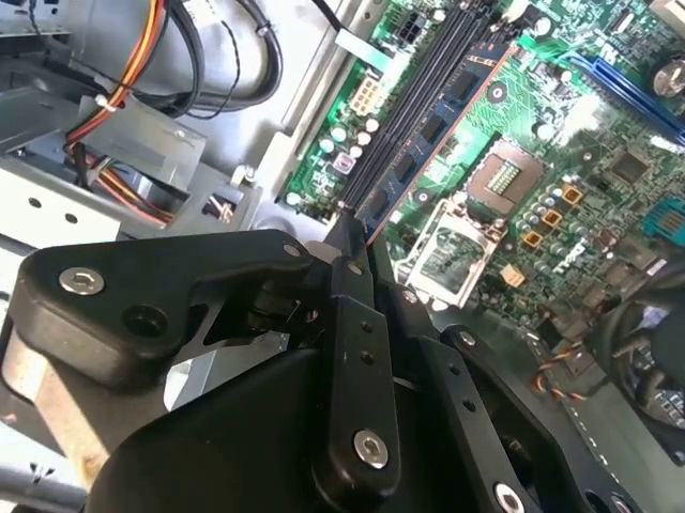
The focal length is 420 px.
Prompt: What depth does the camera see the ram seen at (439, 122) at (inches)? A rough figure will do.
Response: It's roughly 6 inches from the lens.

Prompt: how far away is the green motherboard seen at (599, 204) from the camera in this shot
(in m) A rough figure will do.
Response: It's about 0.28 metres away.

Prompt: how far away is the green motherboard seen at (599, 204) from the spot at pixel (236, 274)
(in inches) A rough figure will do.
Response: Roughly 11 inches.

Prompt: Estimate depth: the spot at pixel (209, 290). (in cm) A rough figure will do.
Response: It's about 9 centimetres away.

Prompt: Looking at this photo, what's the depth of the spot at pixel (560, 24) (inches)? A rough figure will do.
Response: The camera is 9 inches from the spot at pixel (560, 24).

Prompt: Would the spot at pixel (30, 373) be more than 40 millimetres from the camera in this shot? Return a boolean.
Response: True

